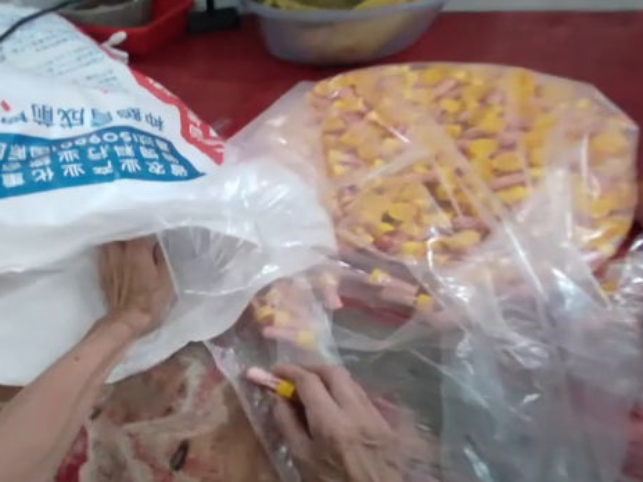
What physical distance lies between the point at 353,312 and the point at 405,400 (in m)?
0.104

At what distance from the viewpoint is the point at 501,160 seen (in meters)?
0.565

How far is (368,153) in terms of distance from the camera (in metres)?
0.569

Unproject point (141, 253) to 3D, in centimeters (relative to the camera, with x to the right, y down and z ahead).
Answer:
(-17.2, 1.6, 40.5)

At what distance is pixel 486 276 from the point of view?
0.431 meters

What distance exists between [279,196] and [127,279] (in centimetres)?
18.2

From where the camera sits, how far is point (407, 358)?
0.436 m

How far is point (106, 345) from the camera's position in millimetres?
325

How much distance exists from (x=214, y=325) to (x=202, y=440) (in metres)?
0.127

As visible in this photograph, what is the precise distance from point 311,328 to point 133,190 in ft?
0.775

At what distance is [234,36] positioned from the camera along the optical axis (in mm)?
960

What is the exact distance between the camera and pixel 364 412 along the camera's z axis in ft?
1.147

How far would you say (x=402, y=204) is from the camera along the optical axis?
21.46 inches

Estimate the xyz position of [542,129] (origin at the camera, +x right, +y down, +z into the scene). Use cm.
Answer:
(20.0, -14.7, 56.0)

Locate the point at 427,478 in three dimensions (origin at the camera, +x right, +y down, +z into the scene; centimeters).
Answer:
(7.0, 23.4, 37.4)

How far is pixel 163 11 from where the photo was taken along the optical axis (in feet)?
2.813
